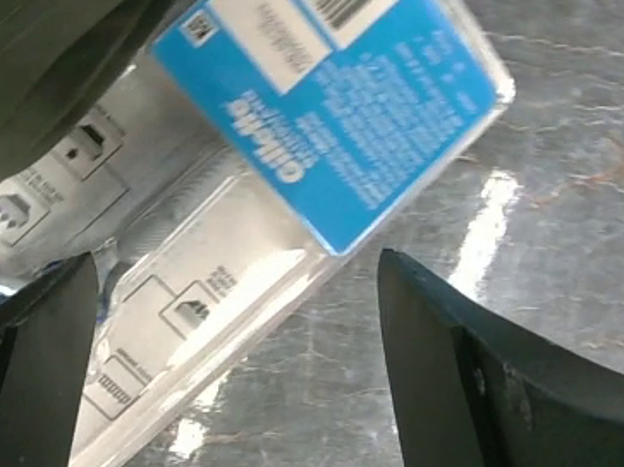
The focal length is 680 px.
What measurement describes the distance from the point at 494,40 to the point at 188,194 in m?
0.11

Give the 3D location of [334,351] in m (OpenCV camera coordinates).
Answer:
(0.007, 0.039, 0.232)

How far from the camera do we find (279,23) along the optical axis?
174mm

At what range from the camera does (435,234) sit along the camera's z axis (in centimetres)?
23.1

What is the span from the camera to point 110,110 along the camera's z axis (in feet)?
0.58

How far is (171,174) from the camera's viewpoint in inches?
7.37

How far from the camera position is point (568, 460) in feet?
0.22

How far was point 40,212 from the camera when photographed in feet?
0.58

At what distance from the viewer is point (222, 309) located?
0.682ft

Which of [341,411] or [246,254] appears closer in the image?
[246,254]

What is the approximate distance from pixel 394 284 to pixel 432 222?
0.10 meters

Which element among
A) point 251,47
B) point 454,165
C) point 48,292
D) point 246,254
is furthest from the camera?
point 454,165

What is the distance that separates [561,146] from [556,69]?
0.087 ft

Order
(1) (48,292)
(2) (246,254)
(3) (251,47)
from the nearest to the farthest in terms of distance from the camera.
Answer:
(1) (48,292) < (3) (251,47) < (2) (246,254)

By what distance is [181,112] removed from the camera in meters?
0.18

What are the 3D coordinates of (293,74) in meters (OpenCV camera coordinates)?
(-0.005, -0.043, 0.180)

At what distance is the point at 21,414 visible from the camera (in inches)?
3.79

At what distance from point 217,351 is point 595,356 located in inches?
5.79

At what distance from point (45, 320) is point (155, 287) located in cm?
9.1

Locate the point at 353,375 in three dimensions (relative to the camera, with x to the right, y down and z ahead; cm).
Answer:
(1.4, 4.8, 23.7)

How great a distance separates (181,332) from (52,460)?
9.5 centimetres

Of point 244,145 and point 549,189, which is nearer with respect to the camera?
point 244,145

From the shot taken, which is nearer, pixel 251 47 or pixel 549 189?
pixel 251 47
